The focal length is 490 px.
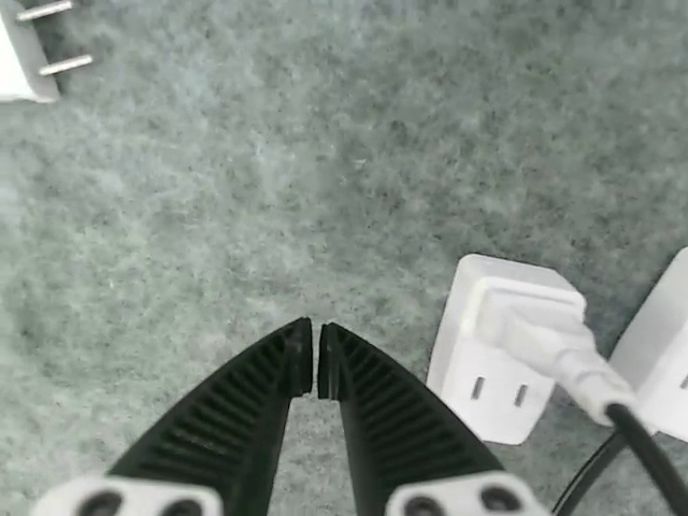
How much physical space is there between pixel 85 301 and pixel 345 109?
3.71 inches

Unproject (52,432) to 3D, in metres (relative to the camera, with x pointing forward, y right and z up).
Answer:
(0.156, -0.092, -0.057)

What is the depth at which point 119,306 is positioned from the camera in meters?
0.145

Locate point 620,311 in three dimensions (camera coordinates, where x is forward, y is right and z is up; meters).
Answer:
(0.144, 0.083, -0.017)

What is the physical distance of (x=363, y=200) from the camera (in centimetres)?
13.6

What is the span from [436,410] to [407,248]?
0.181 ft

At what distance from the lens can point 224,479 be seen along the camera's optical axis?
0.079 metres

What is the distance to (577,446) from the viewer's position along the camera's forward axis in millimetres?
158

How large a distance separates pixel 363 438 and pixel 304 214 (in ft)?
0.217

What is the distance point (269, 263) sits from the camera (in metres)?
0.141

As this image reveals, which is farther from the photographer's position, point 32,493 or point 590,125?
point 32,493

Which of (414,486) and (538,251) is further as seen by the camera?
(538,251)

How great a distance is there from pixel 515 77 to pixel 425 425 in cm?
9.0

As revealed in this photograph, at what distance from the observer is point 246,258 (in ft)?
0.462

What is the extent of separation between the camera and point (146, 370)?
0.150 metres

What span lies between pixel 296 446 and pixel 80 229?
93 mm

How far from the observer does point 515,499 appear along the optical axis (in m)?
0.073

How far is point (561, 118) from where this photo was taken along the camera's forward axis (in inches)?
5.06

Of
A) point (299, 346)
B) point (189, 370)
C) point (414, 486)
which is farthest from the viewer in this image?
point (189, 370)

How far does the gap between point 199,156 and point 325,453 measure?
0.100 metres

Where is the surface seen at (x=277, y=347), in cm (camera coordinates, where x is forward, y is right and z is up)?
(11.7, -1.5, -2.3)

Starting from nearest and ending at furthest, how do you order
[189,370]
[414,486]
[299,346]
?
[414,486]
[299,346]
[189,370]

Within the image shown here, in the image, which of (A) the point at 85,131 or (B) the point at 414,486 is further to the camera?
(A) the point at 85,131
